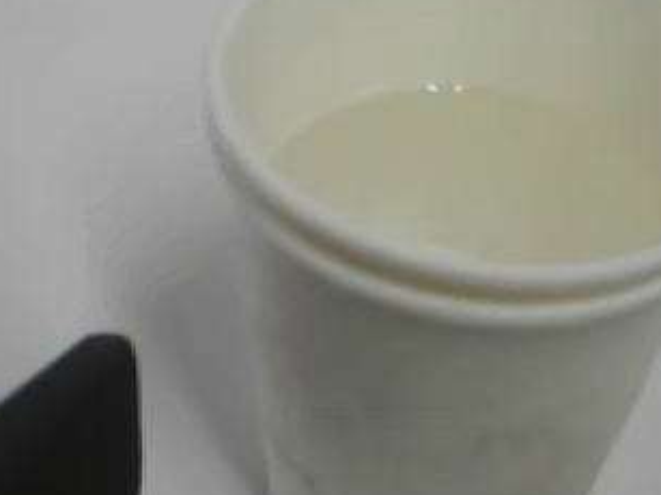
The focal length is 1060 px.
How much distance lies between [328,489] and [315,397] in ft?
0.068

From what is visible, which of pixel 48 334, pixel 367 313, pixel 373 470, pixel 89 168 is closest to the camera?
pixel 367 313

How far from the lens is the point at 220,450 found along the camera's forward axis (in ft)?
0.647

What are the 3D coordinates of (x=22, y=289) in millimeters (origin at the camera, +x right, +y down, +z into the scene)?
(-61, 8, 223)

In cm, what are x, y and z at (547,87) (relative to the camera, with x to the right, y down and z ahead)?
(3.4, -2.5, 16.2)

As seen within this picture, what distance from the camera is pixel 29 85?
0.893 ft

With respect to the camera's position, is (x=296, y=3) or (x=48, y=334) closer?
(x=296, y=3)

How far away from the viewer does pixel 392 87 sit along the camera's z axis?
0.165 meters

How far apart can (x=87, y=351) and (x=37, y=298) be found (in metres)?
0.111

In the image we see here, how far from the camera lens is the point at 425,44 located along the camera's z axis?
164 mm

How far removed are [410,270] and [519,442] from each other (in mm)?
32

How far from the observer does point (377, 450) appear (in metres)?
0.143

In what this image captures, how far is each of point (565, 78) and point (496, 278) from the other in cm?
5.4

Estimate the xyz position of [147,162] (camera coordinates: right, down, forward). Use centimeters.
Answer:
(-4.2, -2.0, 25.3)

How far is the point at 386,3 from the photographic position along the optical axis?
0.160 meters

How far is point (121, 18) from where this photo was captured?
29.7 cm

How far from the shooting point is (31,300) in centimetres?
22.1

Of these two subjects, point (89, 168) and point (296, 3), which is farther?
point (89, 168)

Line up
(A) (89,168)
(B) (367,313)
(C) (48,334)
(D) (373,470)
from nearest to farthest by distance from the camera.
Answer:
(B) (367,313)
(D) (373,470)
(C) (48,334)
(A) (89,168)

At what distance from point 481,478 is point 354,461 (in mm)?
17

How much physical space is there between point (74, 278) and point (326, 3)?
0.095 meters

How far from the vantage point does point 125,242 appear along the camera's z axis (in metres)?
0.234

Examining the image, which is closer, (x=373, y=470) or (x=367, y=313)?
(x=367, y=313)
